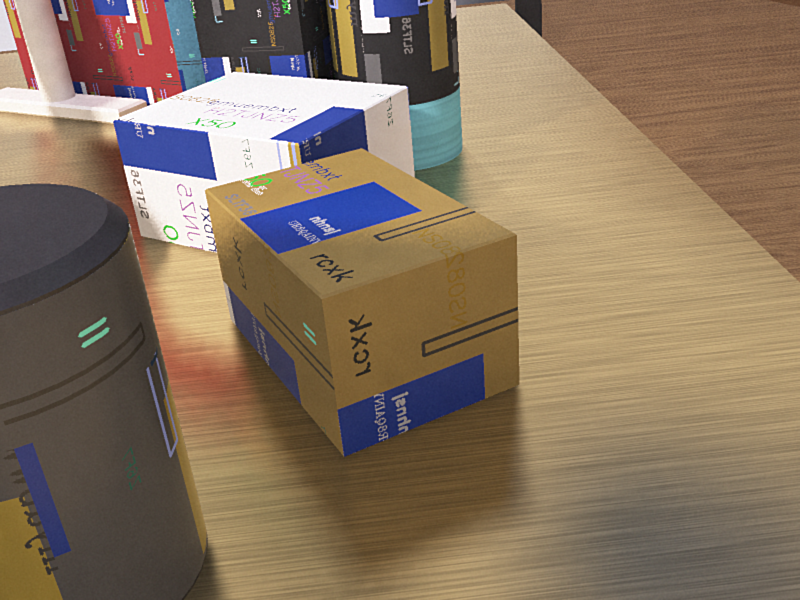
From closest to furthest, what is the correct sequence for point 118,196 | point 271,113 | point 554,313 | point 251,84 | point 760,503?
point 760,503 < point 554,313 < point 271,113 < point 251,84 < point 118,196

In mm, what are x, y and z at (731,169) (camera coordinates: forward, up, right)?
(2430, 363, 923)

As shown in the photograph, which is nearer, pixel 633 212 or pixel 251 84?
pixel 633 212

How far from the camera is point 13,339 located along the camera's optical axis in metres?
0.18

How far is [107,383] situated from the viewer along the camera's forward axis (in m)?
0.20

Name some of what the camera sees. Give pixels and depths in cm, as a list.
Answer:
- box (368, 293): 27.2 cm

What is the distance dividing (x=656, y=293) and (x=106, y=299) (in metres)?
0.25

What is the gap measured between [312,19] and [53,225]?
341 mm

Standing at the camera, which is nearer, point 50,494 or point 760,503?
point 50,494

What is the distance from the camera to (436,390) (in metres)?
0.30

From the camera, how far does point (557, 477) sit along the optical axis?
0.909 ft

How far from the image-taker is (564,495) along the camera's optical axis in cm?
27.0

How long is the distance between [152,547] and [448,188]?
1.033 ft

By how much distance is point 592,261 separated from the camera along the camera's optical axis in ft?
1.33

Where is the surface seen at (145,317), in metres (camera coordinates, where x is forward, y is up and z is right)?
(0.215, -0.004, -0.063)

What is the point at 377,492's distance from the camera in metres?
0.28

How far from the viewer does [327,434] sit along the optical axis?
0.30 metres

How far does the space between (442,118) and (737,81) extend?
2964mm
